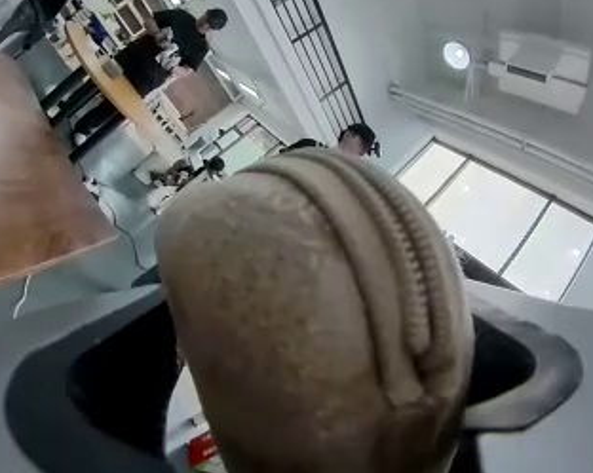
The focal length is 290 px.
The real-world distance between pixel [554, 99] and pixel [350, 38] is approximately 361.5 cm.
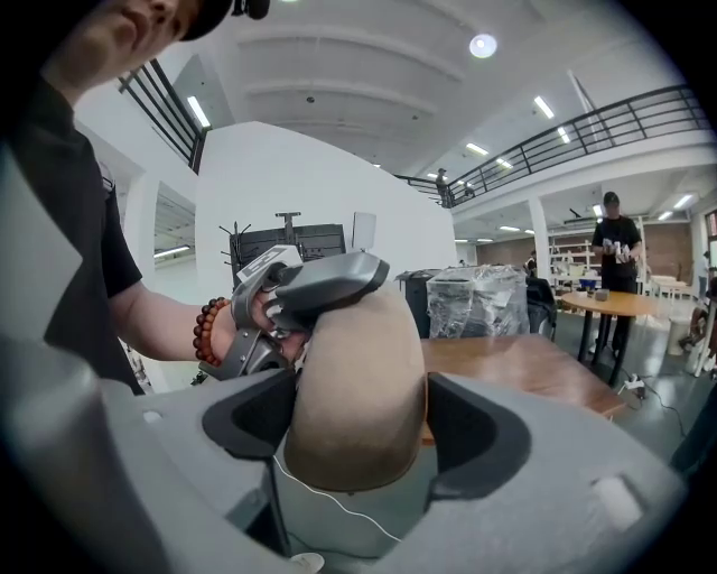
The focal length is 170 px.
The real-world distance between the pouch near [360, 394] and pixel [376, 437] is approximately 2.3 cm.
